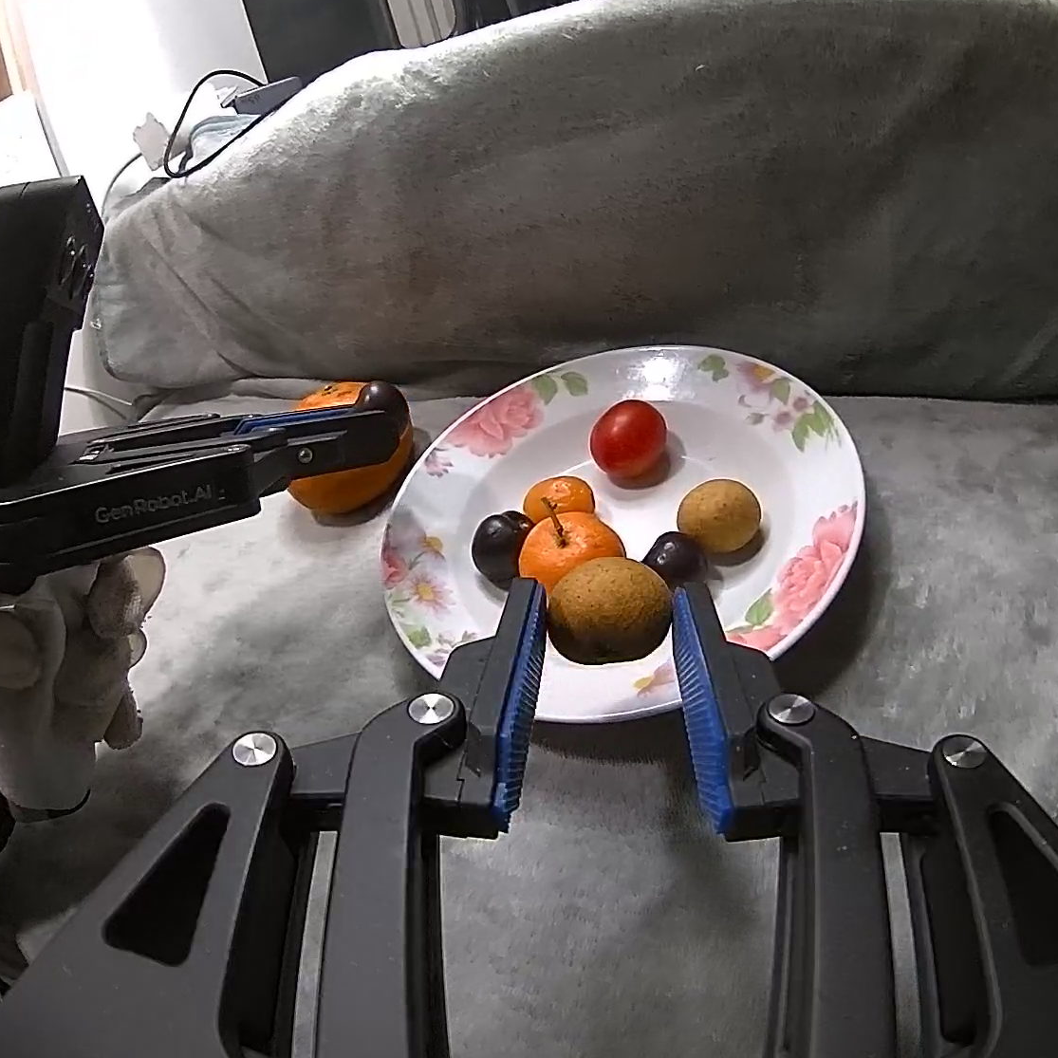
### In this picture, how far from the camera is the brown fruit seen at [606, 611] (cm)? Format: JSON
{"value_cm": 11.5}

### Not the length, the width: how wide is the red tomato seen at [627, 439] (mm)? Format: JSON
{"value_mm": 33}

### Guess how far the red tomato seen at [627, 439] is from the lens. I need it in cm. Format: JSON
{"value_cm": 23.5}

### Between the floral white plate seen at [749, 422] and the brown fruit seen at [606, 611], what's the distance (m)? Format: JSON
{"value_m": 0.141}

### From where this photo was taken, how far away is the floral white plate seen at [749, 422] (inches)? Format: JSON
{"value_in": 9.3}

